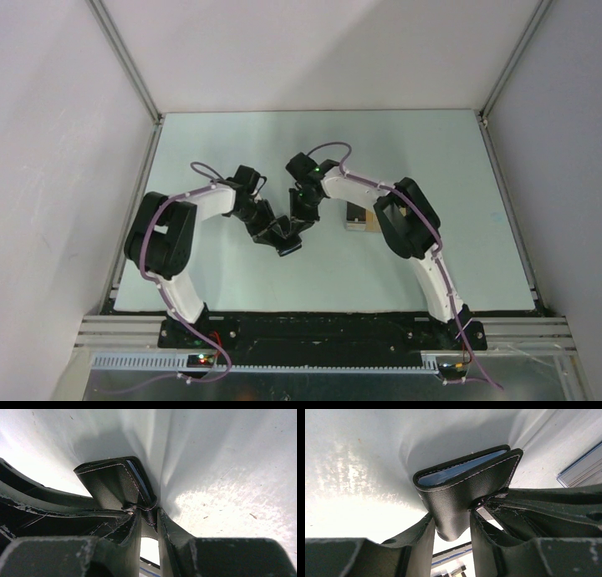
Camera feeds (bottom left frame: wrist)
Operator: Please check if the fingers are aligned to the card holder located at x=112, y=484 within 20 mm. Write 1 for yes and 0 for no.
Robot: 0
